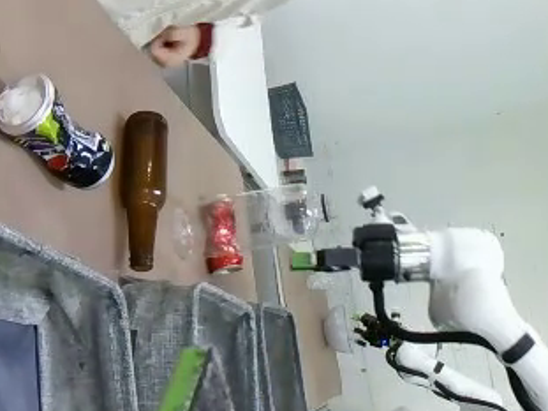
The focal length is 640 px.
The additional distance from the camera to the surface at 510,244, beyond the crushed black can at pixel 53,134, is 3.02 metres.
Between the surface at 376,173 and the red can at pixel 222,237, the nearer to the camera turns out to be the red can at pixel 222,237.
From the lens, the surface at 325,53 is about 3.16 metres away.
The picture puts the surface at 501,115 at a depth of 3.77 metres.
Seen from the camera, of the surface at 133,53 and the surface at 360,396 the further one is the surface at 360,396.
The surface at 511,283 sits 3.45 metres from the camera.
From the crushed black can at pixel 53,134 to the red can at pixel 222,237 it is 0.54 metres.
